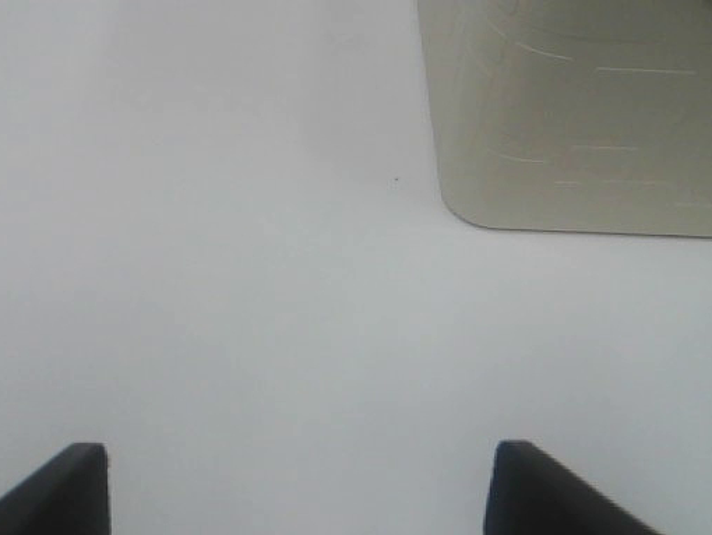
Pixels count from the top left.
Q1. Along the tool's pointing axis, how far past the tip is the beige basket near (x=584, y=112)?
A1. 254 mm.

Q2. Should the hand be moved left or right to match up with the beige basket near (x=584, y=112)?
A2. Right.

